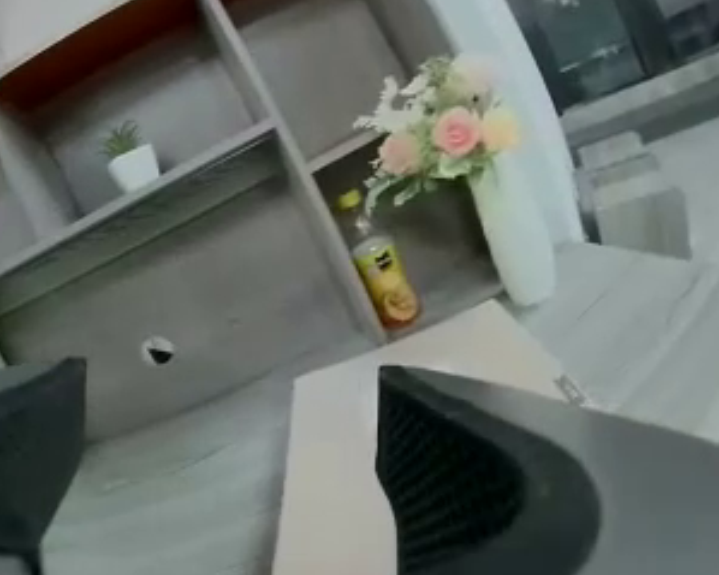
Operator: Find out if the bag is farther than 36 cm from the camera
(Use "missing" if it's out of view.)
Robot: missing
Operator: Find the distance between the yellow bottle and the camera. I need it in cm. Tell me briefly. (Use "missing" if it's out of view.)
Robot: In this image, the depth of the yellow bottle is roughly 51.9 cm.
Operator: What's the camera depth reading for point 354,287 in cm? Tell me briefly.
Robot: Point 354,287 is at a depth of 45.1 cm.
